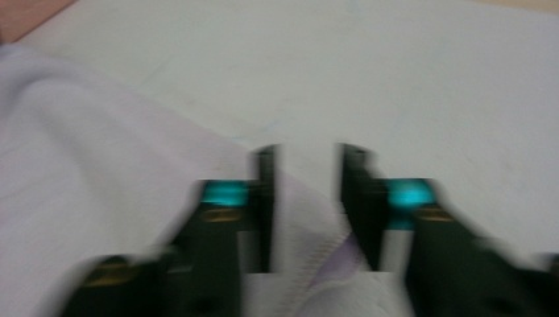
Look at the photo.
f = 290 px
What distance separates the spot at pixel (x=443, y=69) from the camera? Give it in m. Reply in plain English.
In camera coordinates, the spot at pixel (x=443, y=69) has a depth of 0.196 m.
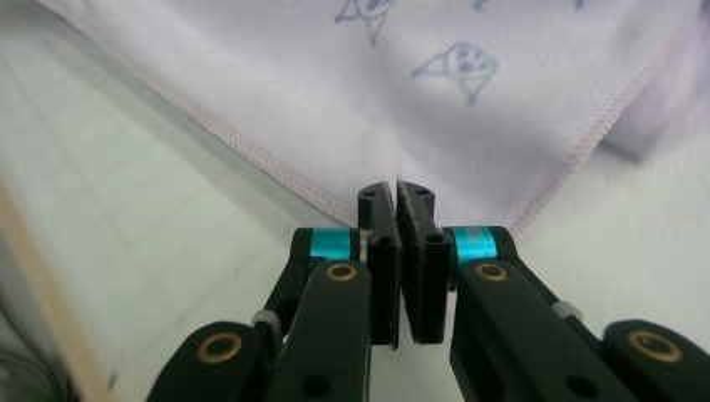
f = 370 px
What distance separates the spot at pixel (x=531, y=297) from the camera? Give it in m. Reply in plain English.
In camera coordinates, the spot at pixel (x=531, y=297) has a depth of 0.062 m.
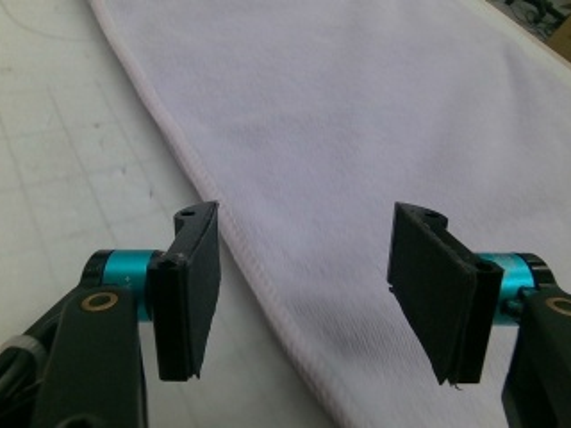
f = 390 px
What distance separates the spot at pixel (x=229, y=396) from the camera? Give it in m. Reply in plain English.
In camera coordinates, the spot at pixel (x=229, y=396) has a depth of 0.109 m.
